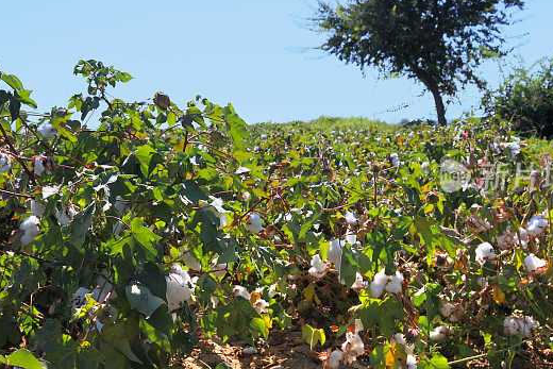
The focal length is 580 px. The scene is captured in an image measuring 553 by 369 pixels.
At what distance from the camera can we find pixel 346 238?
206cm

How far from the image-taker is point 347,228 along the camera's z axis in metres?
2.30

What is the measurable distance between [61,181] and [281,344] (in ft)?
5.15

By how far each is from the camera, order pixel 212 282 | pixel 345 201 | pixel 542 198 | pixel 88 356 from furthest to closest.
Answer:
1. pixel 542 198
2. pixel 345 201
3. pixel 212 282
4. pixel 88 356

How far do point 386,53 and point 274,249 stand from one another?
65.1 feet

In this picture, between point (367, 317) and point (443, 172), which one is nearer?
point (367, 317)

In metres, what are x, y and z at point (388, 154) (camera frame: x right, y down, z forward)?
(0.92, -0.24, 4.83)

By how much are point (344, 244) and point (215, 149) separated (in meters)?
0.60

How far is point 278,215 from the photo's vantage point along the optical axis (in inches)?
101

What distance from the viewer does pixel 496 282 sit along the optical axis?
2.39m

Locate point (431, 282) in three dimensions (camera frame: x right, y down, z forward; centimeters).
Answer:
(68, 43, 260)

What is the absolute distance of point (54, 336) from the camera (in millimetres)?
1449

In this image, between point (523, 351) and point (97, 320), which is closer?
point (97, 320)

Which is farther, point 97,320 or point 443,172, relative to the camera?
point 443,172

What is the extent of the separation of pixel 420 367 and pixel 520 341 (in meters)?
0.75

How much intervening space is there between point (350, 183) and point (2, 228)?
2.47m

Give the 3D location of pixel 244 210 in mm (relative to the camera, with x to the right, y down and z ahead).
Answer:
(-128, 100, 2285)

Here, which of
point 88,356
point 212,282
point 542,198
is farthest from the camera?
point 542,198

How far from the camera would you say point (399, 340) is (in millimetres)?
2041

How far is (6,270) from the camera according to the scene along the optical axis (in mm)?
1981

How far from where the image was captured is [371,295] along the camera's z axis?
81.3 inches

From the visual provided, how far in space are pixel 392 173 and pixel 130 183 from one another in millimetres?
2703

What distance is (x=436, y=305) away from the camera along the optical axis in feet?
7.10
